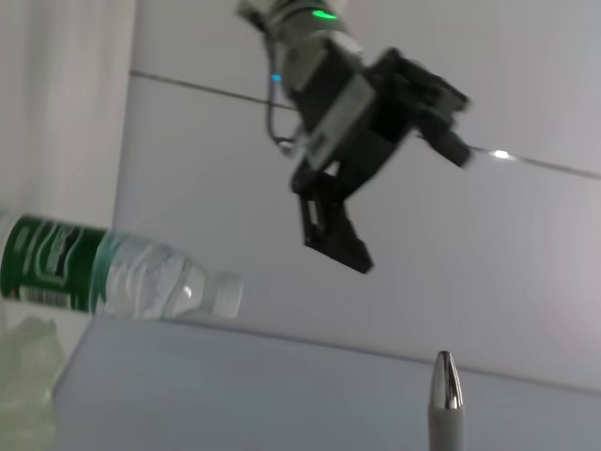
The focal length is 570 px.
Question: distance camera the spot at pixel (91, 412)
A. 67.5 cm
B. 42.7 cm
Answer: A

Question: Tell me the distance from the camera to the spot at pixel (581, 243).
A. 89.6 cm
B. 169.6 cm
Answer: A

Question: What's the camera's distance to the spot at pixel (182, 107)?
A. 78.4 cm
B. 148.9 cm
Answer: A

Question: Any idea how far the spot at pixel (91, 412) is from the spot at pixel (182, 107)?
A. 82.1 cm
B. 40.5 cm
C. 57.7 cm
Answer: B

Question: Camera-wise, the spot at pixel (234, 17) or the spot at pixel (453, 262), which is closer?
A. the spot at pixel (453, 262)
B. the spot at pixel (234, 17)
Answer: B

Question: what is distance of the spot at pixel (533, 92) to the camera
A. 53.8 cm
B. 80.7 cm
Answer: B

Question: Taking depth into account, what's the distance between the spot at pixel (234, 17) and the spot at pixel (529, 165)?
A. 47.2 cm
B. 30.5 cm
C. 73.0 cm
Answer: A

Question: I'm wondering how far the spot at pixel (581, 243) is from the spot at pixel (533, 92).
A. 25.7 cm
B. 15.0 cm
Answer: A

